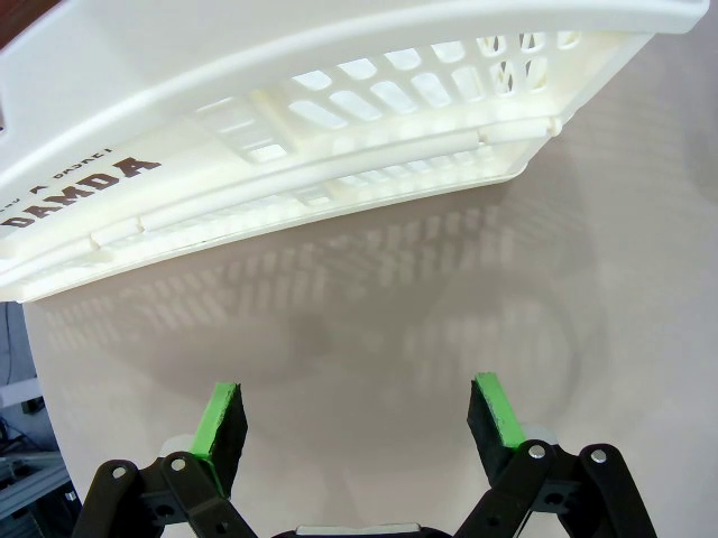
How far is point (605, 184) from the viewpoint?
209mm

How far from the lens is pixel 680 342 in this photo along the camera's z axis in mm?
201

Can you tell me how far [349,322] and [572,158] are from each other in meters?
0.164

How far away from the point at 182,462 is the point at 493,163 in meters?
0.179

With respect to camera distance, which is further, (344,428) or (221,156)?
(344,428)

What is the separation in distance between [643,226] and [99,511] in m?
0.286

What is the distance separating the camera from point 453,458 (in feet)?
0.714

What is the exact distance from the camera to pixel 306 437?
0.227 metres

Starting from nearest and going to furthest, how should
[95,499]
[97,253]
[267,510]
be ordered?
[95,499] → [97,253] → [267,510]

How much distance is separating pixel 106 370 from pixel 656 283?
370 millimetres

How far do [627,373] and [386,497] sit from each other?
16.6 cm

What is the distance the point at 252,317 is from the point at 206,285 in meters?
0.036

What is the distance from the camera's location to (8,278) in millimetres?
155

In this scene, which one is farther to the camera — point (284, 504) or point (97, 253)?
point (284, 504)

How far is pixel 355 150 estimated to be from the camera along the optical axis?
5.01 inches

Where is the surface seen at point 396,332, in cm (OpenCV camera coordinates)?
(2.2, 3.1, 22.2)

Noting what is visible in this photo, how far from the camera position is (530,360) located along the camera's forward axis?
21.4cm

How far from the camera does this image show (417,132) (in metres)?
0.124

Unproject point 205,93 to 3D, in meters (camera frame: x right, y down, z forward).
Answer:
(-0.027, -0.032, 0.064)

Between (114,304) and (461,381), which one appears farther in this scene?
(114,304)

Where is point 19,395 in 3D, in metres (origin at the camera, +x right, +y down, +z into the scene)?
(-0.946, 0.335, 0.817)

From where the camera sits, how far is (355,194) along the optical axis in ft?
0.657

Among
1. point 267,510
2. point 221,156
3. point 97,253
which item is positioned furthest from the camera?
point 267,510
